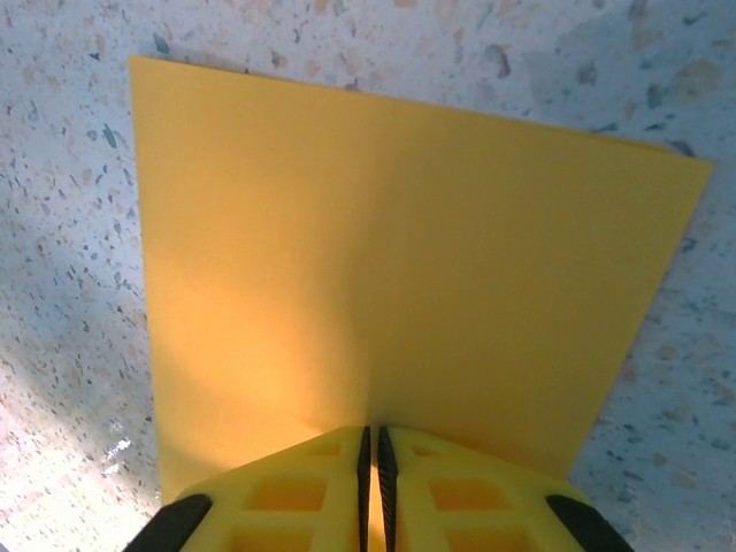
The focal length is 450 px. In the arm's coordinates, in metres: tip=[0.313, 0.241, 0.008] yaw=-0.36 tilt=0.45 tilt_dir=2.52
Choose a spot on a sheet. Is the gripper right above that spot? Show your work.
Sheet: pixel (403, 253)
Where the gripper would land: (376, 447)
Offset right in the image ≈ 0.006 m
Offset up in the image ≈ 0.043 m
Image right, in the arm's axes = (cos(yaw), sin(yaw)) = (cos(-0.36), sin(-0.36)) = (0.936, -0.352)
Image up, in the arm's axes = (-sin(yaw), cos(yaw)) = (0.352, 0.936)
Move = offset right * image right + offset up * image up = 0.006 * (0.936, -0.352) + 0.043 * (0.352, 0.936) = (0.021, 0.038) m
New position = tip + move = (0.313, 0.241) + (0.021, 0.038) = (0.334, 0.279) m
Length of the move = sqrt(0.021^2 + 0.038^2) = 0.043 m
Lined up (within 0.02 m)? 0.043 >= 0.02, so no
